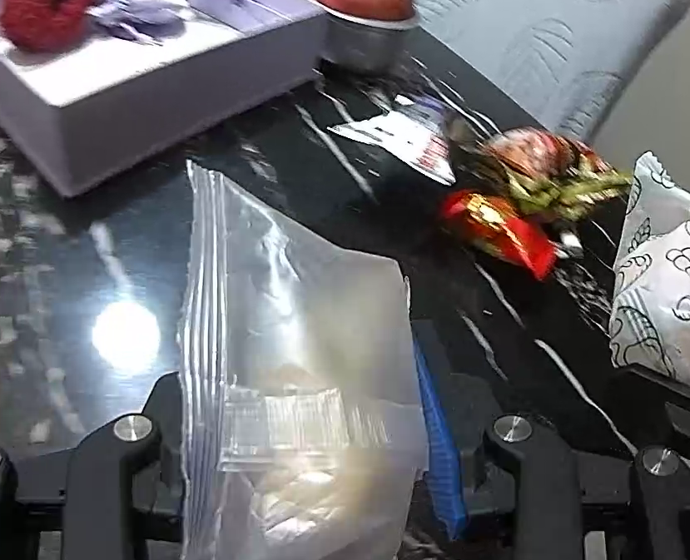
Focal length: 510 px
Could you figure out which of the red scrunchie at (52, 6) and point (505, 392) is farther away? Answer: red scrunchie at (52, 6)
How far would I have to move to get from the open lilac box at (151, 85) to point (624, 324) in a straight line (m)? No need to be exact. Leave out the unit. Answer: 0.25
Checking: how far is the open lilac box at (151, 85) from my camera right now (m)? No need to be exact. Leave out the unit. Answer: 0.25
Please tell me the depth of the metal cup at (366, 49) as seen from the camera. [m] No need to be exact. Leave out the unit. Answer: 0.37
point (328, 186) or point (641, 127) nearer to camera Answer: point (328, 186)
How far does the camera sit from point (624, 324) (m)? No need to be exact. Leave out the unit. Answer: 0.13
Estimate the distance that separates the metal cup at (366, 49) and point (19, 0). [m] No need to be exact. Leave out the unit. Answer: 0.27
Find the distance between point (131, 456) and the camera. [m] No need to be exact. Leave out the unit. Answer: 0.07
